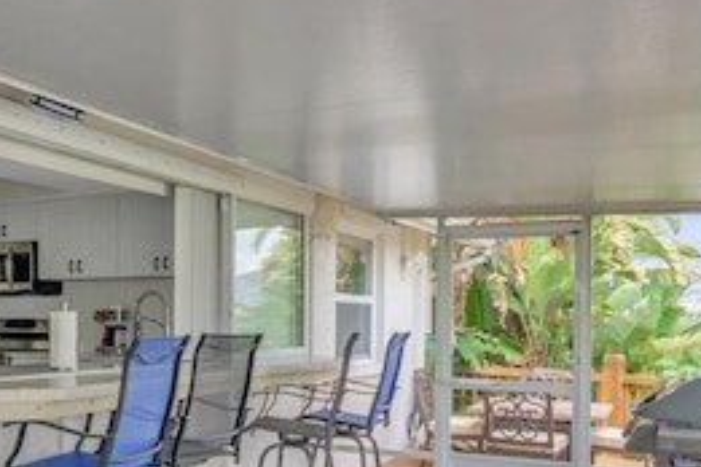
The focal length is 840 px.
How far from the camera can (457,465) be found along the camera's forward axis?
615 cm

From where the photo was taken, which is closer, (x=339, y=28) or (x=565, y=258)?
(x=339, y=28)

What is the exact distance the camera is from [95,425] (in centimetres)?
363

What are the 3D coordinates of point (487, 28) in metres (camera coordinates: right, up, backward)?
(0.33, 0.53, -2.42)

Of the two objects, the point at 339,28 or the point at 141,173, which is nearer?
the point at 339,28

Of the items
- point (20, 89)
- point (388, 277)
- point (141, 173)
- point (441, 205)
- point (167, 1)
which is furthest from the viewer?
point (388, 277)

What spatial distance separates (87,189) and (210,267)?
134cm

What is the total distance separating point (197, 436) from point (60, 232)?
9.10 feet

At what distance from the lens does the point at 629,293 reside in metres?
7.72

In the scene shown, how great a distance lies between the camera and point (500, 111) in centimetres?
339

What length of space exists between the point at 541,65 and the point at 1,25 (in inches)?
63.6

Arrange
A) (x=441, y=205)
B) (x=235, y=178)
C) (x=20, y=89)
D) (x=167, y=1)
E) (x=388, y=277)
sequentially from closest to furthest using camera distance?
1. (x=167, y=1)
2. (x=20, y=89)
3. (x=235, y=178)
4. (x=441, y=205)
5. (x=388, y=277)

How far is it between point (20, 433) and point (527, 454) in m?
3.92

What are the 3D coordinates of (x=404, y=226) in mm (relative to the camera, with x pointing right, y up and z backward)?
(451, 41, -8350)

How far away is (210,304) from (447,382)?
2.06 meters

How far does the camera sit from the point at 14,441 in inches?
126

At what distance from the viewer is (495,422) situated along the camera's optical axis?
243 inches

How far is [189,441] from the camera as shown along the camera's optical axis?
141 inches

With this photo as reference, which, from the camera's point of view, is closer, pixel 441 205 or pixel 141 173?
pixel 141 173

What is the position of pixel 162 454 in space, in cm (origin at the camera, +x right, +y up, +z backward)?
(-77, -91, -328)

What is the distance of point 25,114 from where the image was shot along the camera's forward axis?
10.8 feet

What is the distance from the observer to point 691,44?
2.64m

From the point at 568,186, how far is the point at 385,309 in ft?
9.15
